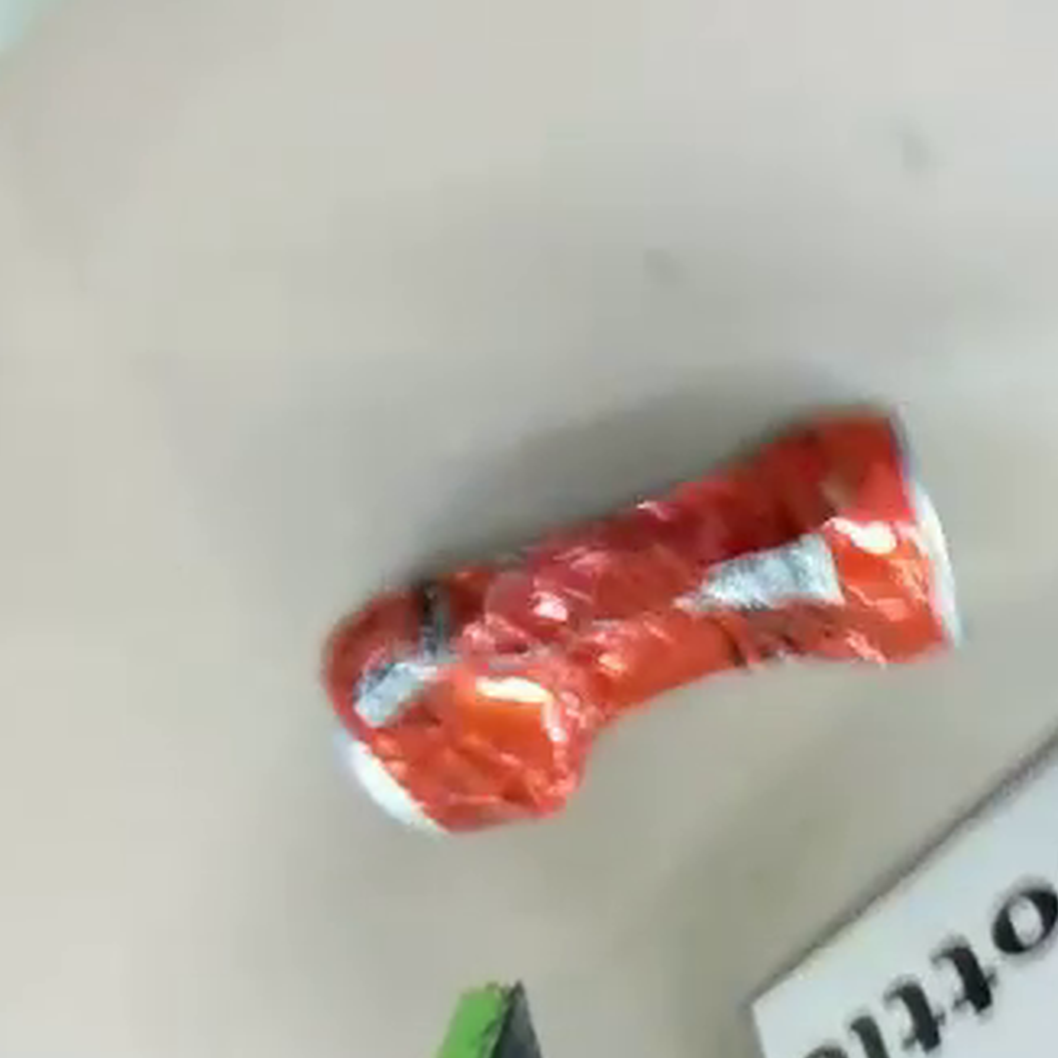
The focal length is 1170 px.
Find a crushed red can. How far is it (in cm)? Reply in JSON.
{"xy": [645, 616], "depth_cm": 22.0}
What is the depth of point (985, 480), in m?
0.249
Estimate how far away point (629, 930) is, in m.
0.287
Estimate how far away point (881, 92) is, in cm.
22.7
